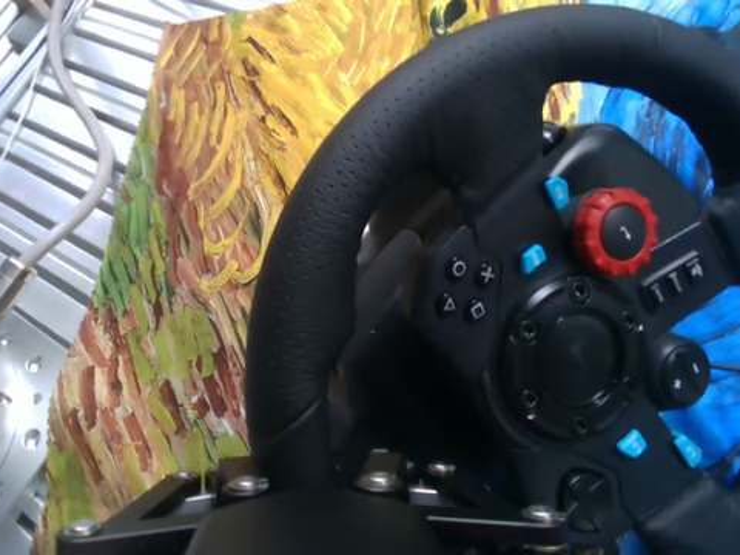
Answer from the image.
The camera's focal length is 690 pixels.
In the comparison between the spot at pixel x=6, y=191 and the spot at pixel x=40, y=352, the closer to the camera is the spot at pixel x=40, y=352.
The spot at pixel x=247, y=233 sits 564 mm from the camera.
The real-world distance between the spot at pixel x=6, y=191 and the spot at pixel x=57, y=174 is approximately 56 mm.
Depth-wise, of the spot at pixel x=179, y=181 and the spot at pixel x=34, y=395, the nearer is the spot at pixel x=34, y=395.
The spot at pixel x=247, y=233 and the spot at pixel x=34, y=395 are 209 mm apart.
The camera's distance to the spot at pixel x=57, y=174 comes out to 643 mm.
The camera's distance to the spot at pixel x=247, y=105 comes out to 631 mm.
